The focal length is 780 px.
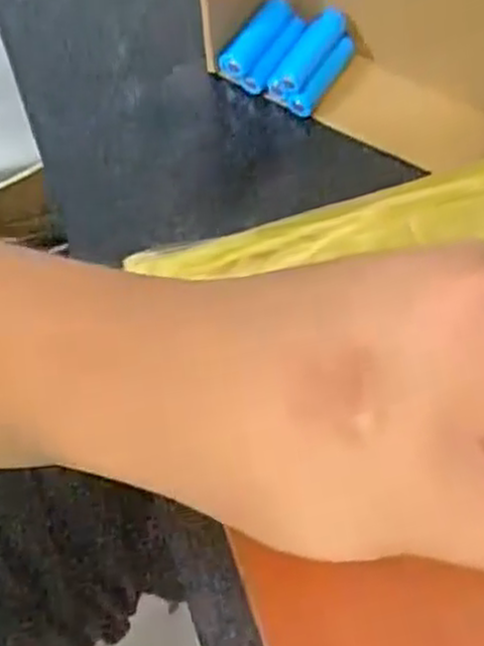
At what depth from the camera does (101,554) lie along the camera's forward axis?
0.470 meters

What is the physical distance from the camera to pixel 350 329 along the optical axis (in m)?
0.160

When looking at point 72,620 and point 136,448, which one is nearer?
point 136,448

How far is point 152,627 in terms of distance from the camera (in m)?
0.913

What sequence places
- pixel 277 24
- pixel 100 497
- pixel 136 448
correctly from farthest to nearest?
pixel 100 497
pixel 277 24
pixel 136 448

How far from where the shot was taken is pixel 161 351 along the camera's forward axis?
185mm

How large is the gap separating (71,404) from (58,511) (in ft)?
0.974

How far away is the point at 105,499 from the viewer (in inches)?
18.37

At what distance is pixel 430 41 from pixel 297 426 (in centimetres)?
33.9

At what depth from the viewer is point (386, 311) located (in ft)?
0.521

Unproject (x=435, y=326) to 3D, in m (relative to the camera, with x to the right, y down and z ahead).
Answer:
(0.039, 0.001, 0.155)

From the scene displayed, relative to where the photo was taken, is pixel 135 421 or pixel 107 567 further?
pixel 107 567

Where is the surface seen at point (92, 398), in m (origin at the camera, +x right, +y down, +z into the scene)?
(-0.035, 0.018, 0.187)

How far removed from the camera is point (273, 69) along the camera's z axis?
406mm

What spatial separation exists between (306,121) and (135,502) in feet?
0.797

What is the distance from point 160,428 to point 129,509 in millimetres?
304

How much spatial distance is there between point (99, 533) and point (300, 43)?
0.991 ft

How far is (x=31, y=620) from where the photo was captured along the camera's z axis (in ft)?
1.521

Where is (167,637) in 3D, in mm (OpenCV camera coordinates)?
(-85, 359, 907)

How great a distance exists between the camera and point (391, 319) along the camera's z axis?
15.8 centimetres

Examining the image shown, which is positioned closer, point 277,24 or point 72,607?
point 277,24

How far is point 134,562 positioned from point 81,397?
314mm

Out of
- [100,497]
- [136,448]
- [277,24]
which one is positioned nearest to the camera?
[136,448]
